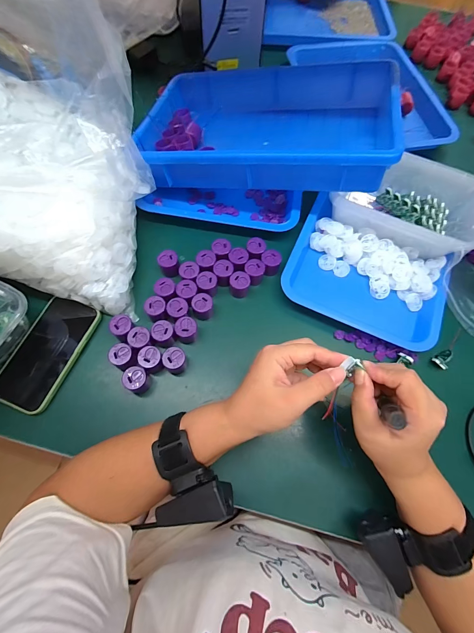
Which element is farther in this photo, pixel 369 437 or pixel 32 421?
pixel 32 421

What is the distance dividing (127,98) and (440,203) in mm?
500

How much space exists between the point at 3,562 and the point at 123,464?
0.10m

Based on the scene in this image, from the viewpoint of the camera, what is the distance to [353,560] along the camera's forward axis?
419 millimetres

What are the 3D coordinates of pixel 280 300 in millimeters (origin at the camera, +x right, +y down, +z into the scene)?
(65, -24, 442)

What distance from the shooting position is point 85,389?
0.38 meters

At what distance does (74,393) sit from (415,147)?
749 mm

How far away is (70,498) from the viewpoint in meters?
0.27

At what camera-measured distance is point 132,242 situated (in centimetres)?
42.3

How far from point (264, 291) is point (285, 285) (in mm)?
41

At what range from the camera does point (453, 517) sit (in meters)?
0.27

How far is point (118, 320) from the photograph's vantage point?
0.39 meters

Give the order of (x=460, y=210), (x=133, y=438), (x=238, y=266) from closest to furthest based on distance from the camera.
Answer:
1. (x=133, y=438)
2. (x=238, y=266)
3. (x=460, y=210)

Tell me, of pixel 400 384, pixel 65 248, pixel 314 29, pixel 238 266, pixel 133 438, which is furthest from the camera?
pixel 314 29

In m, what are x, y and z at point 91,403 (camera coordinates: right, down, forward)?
(-0.185, 0.111, 0.377)

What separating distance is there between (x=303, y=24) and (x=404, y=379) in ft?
3.17

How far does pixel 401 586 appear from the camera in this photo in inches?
11.61

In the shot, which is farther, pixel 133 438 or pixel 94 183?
pixel 94 183

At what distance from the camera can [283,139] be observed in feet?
1.63

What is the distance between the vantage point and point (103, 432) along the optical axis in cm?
37.0

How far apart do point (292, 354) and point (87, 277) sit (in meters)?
0.27

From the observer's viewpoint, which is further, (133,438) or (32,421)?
(32,421)

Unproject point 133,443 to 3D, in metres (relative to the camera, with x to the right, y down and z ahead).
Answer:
(-0.101, 0.124, 0.289)
